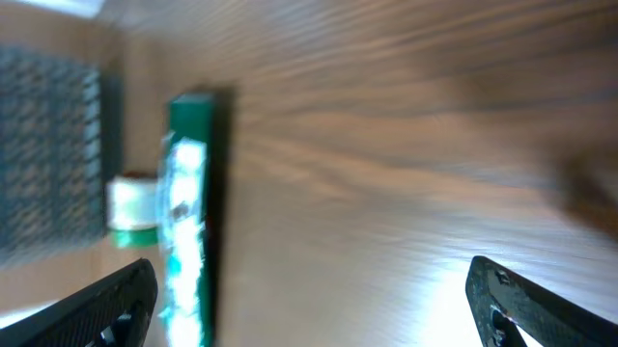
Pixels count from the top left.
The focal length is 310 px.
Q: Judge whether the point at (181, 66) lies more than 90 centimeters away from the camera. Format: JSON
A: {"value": false}
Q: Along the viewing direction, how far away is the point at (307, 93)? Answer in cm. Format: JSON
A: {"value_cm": 20.7}
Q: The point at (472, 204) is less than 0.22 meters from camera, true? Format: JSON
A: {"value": true}
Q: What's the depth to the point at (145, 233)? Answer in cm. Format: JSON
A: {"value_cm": 37.9}
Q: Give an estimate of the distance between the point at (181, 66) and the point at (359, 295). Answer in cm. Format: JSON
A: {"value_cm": 33.2}
